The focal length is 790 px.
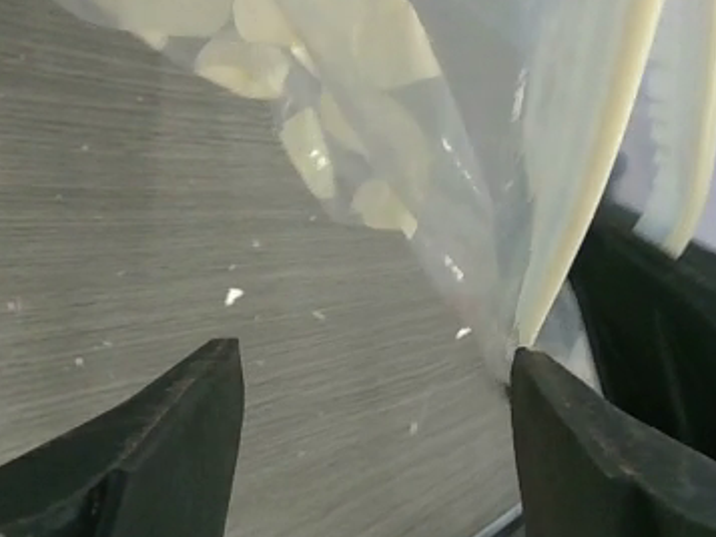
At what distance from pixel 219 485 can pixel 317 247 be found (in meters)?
0.28

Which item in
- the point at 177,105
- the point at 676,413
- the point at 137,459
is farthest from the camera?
the point at 177,105

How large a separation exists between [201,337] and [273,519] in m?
0.11

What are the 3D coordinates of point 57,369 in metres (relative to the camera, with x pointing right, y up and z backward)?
(-0.107, -0.036, -0.285)

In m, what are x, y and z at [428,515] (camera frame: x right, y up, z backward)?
(0.046, -0.162, -0.513)

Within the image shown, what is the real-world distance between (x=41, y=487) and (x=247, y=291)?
0.29 metres

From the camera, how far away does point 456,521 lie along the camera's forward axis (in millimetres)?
546

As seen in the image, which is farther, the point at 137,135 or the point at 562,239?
the point at 137,135

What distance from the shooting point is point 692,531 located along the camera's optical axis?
0.06m

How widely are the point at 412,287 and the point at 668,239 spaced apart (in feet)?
0.96

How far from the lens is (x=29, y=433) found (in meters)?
0.28

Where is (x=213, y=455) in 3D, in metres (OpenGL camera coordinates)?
(-0.023, -0.029, -0.124)

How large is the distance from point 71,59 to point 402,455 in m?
0.30

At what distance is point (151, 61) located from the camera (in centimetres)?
31.4

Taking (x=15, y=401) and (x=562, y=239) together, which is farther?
(x=15, y=401)

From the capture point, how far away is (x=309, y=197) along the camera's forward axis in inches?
15.76

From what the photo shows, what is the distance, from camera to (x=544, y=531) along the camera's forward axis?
4.59 inches

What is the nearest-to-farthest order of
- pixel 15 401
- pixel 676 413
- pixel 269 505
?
pixel 676 413
pixel 15 401
pixel 269 505

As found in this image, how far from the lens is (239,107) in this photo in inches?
14.05

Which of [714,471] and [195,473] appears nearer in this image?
[714,471]

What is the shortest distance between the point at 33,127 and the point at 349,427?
237 mm

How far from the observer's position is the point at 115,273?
30.4 cm

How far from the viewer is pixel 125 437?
96 millimetres
